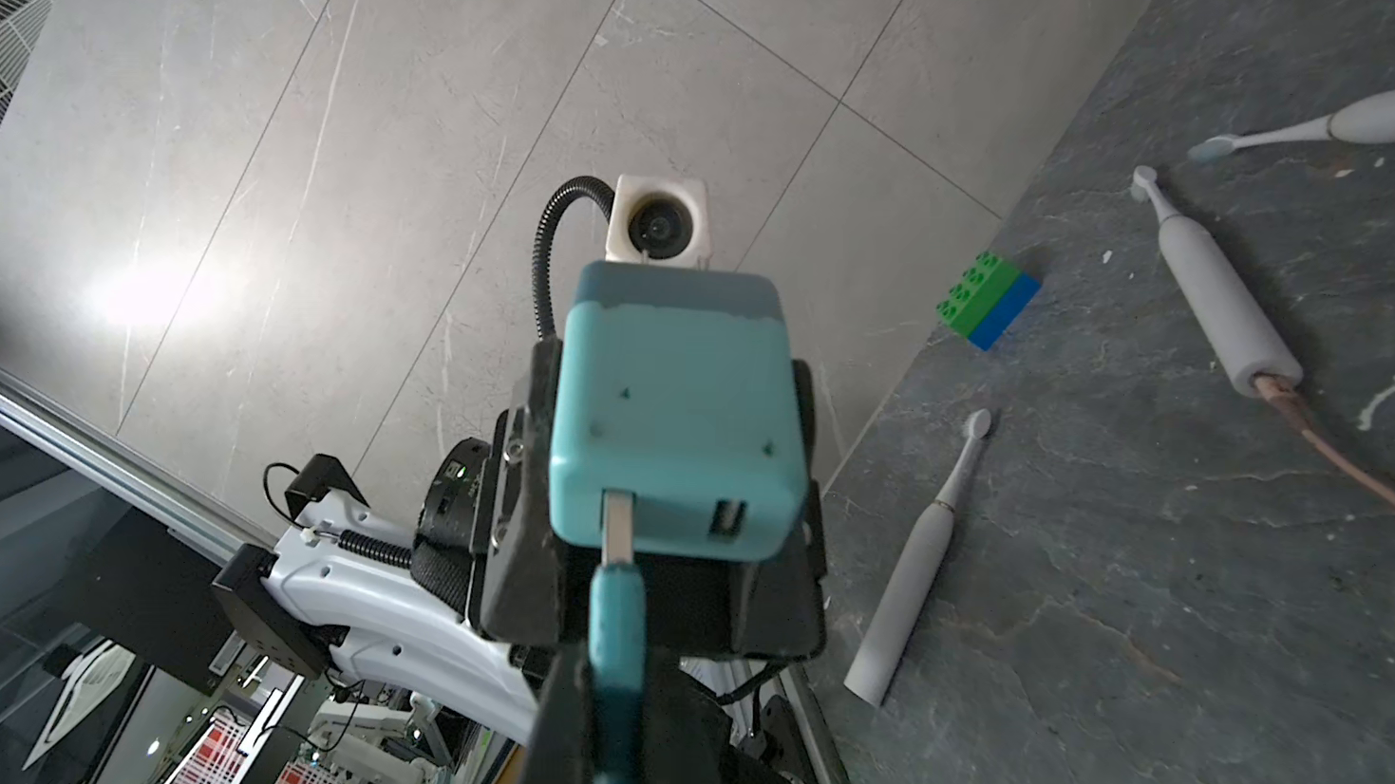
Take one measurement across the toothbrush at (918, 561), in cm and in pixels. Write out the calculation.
Real size ≈ 20.9 cm
Opposite edges: (860, 696), (984, 410)
Size in the image = sqrt((984 - 860)^2 + (696 - 410)^2) = 312 px
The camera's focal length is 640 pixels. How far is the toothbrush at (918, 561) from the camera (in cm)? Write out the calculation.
Distance = focal length * real size / size in the image = 640 * 20.9 / 312 = 42.9 cm
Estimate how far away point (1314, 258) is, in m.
0.322
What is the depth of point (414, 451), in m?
0.720
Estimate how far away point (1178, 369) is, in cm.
35.8
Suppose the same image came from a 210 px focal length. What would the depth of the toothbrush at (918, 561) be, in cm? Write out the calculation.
Distance = focal length * real size / size in the image = 210 * 20.9 / 312 = 14.1 cm
